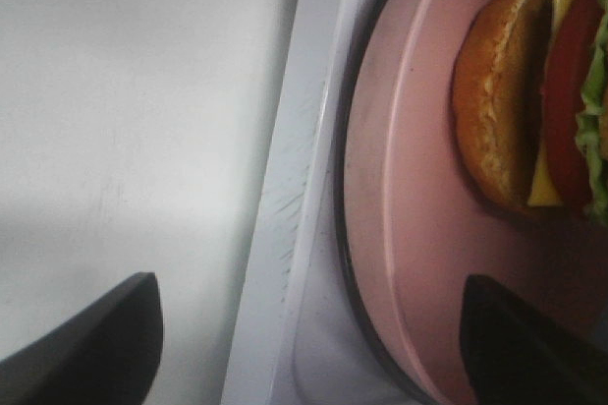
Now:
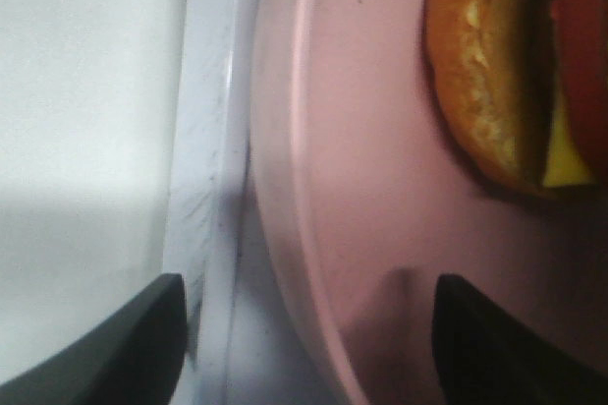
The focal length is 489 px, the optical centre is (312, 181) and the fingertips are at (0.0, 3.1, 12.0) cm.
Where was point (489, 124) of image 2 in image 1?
[493, 159]
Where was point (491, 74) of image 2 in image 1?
[498, 125]
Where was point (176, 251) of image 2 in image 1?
[267, 235]
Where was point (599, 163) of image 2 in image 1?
[566, 192]
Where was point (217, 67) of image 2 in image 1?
[313, 108]
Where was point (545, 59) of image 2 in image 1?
[534, 118]
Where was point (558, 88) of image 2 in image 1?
[542, 140]
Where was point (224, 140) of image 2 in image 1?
[315, 159]
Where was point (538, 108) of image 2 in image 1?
[527, 151]
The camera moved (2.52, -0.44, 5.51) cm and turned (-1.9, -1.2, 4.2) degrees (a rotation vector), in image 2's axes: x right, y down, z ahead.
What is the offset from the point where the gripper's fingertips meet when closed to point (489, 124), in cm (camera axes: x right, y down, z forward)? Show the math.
Match in image 1: (493, 159)
Lens distortion: small
Corrected for the turn = (493, 159) rotated by (1.9, 1.2, -4.2) degrees = (502, 129)
Shift in x = 502 - 489 = 13 px
Pixels from centre = 502 - 312 = 190 px
Depth = (focal length · move right - pixels from centre · move ahead) / shift = (489 · 2.52 - 190 · 5.51) / 13 = (1232.28 - 1046.9) / 13 = 185.38 / 13 = 14.3 cm
Right of the camera = (x - centre x) · depth / focal length = (489 - 312) · 14.3 / 489 = 5.2 cm
Down from the camera = (y - centre y) · depth / focal length = (124 - 181) · 14.3 / 489 = -1.7 cm
From the fingertips = (right, down, depth) - fingertips = (5.2, -1.7, 14.3) - (0.0, 3.1, 12.0) = (5.2, -4.8, 2.3) cm
If I closed now, would that point be between the fingertips? no
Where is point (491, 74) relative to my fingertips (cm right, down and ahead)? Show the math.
Match in image 1: (498, 125)
Lens distortion: small
Corrected for the turn = (498, 125) rotated by (1.9, 1.2, -4.2) degrees = (505, 94)
Shift in y = 94 - 74 = 20 px
Pixels from centre = 94 - 181 = -87 px
Depth = (focal length · move down - pixels from centre · move ahead) / shift = (489 · (-0.44) - (-87) · 5.51) / 20 = (-215.16 - (-479.37)) / 20 = 264.21 / 20 = 13.2 cm
Right of the camera = (x - centre x) · depth / focal length = (491 - 312) · 13.2 / 489 = 4.8 cm
Down from the camera = (y - centre y) · depth / focal length = (74 - 181) · 13.2 / 489 = -2.9 cm
From the fingertips = (right, down, depth) - fingertips = (4.8, -2.9, 13.2) - (0.0, 3.1, 12.0) = (4.8, -6.0, 1.2) cm
If I closed now, would that point be between the fingertips? no
